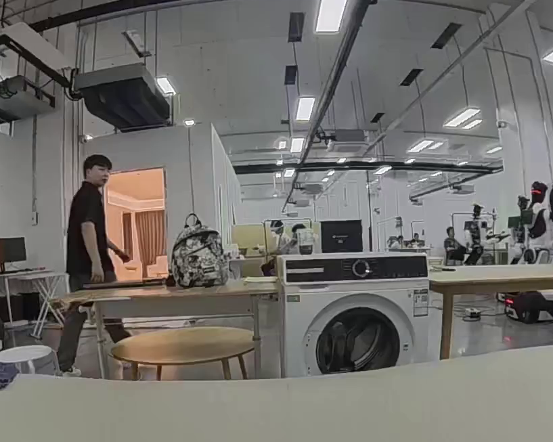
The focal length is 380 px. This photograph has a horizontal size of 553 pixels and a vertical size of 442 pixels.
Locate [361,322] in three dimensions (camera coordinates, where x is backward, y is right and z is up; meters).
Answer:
(-1.504, 0.349, -0.400)

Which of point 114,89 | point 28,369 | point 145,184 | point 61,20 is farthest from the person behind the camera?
point 145,184

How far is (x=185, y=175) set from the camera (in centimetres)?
650.3

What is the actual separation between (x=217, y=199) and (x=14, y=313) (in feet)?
12.622

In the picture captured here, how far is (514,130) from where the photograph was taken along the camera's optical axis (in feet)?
20.130

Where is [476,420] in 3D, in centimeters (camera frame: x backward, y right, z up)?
(-59.7, 38.7, -34.9)

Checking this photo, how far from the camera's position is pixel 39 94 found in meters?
5.149

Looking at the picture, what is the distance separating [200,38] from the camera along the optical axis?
23.433ft

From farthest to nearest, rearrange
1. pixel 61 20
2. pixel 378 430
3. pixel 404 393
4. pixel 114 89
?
pixel 114 89 > pixel 61 20 > pixel 404 393 > pixel 378 430

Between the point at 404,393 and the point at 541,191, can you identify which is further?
the point at 541,191

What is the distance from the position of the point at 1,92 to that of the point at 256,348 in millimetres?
5393

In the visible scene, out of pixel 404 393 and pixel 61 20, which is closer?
pixel 404 393

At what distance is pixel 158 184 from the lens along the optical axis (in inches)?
267.42

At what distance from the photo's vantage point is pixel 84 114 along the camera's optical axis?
6394 mm

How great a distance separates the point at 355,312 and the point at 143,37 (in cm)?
710.9

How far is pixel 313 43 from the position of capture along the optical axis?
7.805m

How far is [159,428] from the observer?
0.614 m

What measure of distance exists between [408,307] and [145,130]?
6.129 m

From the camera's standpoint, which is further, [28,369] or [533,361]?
[28,369]

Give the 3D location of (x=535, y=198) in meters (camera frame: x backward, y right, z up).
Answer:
(-3.908, 2.997, 0.383)

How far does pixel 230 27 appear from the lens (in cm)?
693.5

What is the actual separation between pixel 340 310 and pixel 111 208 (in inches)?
246.62

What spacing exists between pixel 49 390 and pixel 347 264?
1.109 metres
